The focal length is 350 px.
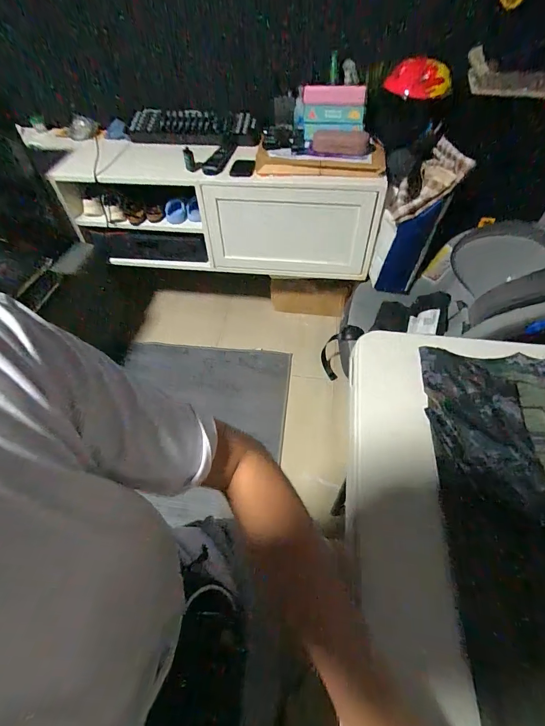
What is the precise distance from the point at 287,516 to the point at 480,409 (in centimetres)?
27.0

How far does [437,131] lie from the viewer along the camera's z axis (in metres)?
1.075

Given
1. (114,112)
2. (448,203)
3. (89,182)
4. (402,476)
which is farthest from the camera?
(114,112)

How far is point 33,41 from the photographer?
1.147m

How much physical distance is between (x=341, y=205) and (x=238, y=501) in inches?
38.41

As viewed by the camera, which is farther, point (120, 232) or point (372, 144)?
point (120, 232)

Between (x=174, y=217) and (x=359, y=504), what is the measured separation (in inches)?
44.72

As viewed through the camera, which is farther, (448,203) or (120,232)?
(120,232)

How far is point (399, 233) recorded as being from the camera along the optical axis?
3.666 ft

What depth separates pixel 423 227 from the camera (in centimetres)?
109.9

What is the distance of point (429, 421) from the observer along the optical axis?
43.6cm

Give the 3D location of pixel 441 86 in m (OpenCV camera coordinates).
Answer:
(0.461, -0.754, 0.952)

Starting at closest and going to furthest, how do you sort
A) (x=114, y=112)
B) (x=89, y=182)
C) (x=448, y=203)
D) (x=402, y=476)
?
1. (x=402, y=476)
2. (x=448, y=203)
3. (x=89, y=182)
4. (x=114, y=112)

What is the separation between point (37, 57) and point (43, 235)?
0.575 metres

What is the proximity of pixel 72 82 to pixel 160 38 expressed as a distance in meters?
0.386

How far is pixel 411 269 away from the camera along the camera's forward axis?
3.980 ft

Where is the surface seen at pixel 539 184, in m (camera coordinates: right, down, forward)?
(0.766, -0.514, 1.003)

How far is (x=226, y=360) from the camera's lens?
142.9 centimetres

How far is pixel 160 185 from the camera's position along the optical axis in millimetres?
1129

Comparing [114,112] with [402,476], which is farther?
[114,112]

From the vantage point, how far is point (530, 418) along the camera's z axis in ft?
1.422

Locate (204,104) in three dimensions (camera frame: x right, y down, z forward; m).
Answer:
(-0.232, -0.875, 1.182)

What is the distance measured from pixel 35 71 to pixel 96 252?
61.9 cm
